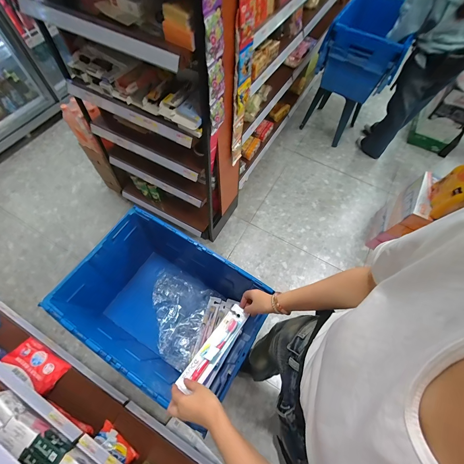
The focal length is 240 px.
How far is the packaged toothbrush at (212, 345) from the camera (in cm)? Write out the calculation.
Edges: (244, 312), (185, 394)
Actual size parallel to the image plane ≈ 25.7 cm
Size in pixels = sqrt((244 - 185)^2 + (394 - 312)^2) = 101 px
Depth = focal length * actual size / size in pixels = 240 * 25.7 / 101 = 61.1 cm
